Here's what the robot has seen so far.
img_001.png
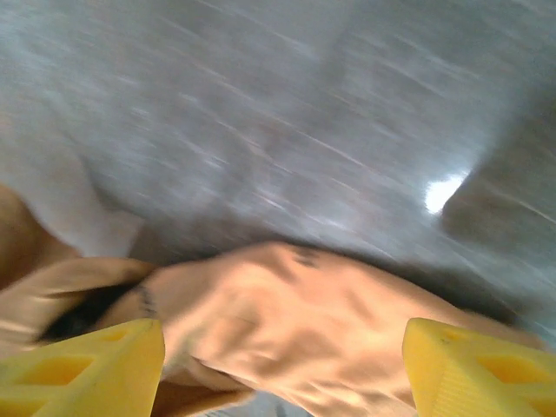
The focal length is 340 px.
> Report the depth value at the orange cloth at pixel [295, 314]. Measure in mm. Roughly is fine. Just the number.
146
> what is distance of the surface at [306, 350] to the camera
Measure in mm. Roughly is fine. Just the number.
155
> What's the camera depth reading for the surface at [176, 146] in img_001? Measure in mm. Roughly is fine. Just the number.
132
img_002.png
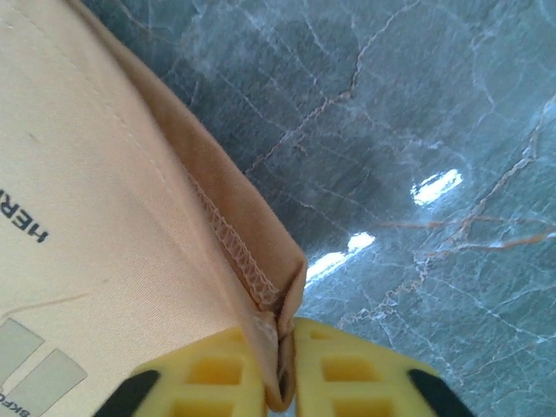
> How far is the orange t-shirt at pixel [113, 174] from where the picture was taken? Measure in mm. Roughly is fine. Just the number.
100
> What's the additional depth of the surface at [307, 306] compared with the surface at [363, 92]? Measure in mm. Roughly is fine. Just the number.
27
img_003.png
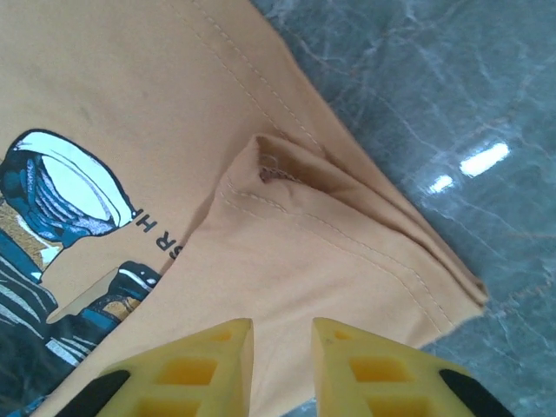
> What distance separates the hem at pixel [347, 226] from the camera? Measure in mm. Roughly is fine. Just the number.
120
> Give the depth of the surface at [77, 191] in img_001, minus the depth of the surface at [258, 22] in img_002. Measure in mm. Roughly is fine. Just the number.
127
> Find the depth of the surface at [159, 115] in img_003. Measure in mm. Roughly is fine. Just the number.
116
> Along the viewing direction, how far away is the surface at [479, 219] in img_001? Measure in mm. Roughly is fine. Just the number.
88
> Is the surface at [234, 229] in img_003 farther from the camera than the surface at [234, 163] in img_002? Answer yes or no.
Yes
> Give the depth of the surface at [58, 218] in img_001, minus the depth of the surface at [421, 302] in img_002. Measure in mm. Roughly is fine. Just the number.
159
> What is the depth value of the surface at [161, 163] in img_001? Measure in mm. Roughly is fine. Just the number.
146
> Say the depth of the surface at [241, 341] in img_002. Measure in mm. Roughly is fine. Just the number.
76
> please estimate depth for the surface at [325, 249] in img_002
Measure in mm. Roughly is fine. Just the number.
114
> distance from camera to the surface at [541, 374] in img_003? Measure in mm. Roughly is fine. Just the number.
143
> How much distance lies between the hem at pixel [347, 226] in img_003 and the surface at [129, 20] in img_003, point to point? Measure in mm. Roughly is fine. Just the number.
97
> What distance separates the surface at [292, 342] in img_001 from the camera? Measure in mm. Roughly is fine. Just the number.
157
